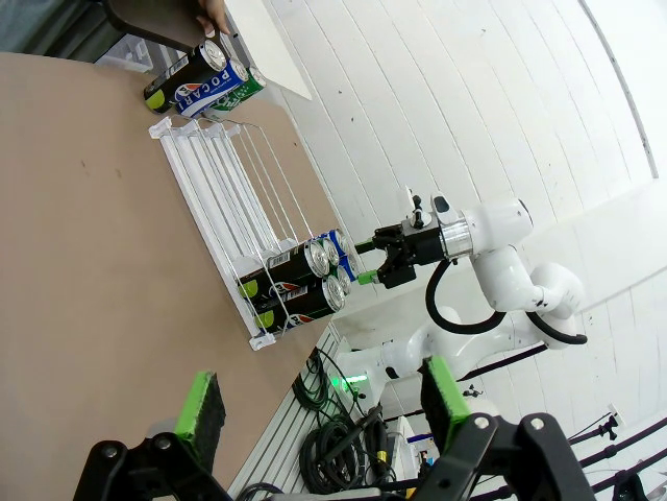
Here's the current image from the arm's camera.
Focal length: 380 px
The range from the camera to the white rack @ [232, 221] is 0.624 m.
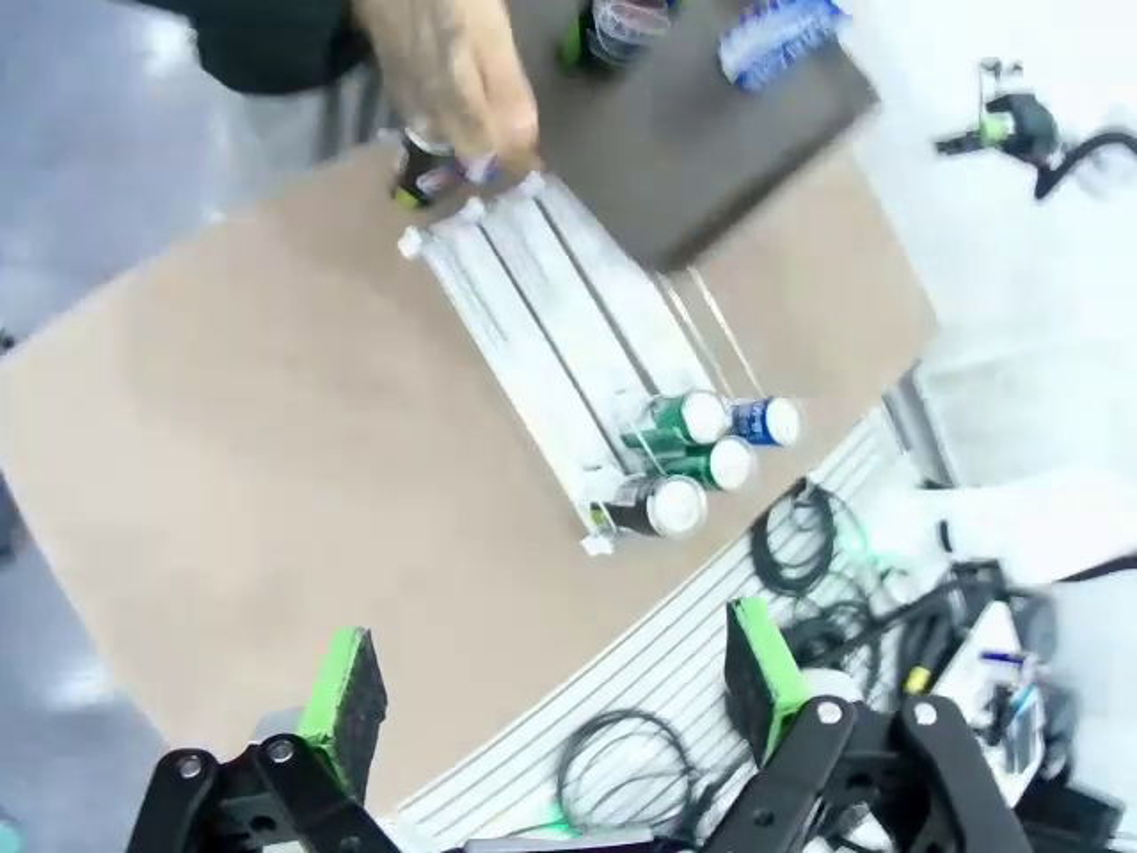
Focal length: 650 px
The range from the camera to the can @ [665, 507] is 0.543 m.
